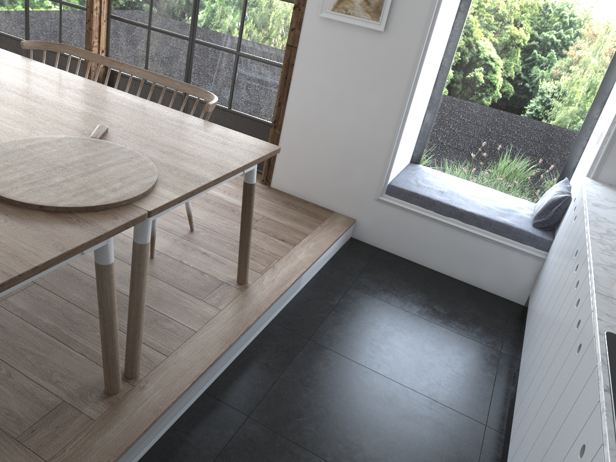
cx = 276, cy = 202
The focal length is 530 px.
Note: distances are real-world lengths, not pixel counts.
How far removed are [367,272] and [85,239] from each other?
7.18ft

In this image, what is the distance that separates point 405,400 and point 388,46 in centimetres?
201

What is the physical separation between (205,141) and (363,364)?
4.27 feet

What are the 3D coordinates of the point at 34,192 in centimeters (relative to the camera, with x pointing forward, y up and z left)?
(162, 3, 74)

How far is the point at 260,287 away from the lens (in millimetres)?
2734

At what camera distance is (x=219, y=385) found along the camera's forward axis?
89.4 inches

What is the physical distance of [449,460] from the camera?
84.1 inches

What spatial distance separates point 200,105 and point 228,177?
2203 millimetres

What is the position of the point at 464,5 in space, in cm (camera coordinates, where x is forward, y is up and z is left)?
(349, 129, -122)

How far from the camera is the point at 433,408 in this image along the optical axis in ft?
7.81

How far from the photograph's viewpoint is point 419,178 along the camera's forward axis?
365 centimetres

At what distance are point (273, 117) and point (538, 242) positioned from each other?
6.15 ft

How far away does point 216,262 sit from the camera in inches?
113

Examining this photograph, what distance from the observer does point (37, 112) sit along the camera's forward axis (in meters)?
2.30

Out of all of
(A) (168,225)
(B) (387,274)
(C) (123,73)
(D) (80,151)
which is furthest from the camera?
(C) (123,73)

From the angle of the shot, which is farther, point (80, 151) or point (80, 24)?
point (80, 24)

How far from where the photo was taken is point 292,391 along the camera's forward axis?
7.61ft

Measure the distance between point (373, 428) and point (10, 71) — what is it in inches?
97.6

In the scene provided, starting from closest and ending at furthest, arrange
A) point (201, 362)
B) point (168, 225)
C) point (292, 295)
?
point (201, 362) → point (292, 295) → point (168, 225)

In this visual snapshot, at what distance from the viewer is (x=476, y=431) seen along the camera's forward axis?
7.56 ft

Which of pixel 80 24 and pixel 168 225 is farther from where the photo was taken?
pixel 80 24

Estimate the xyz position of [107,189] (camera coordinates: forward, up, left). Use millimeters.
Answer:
(1729, 43, 553)
